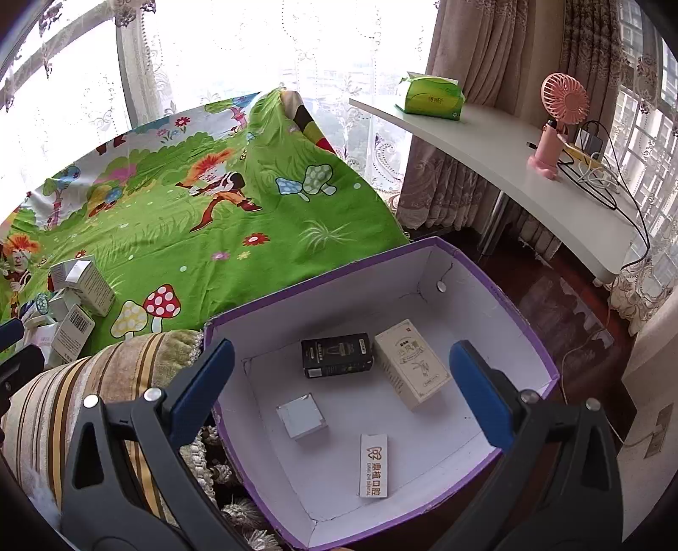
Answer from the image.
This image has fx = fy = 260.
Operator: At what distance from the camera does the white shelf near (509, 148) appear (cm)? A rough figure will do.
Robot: 38 cm.
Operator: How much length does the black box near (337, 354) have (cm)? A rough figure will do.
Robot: 8 cm.
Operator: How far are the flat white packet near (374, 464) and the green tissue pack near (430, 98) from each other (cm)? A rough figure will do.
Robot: 62 cm.
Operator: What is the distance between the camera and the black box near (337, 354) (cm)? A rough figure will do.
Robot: 29 cm.
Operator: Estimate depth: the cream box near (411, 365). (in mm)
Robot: 270 mm.
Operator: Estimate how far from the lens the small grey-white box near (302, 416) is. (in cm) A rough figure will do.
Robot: 24 cm.
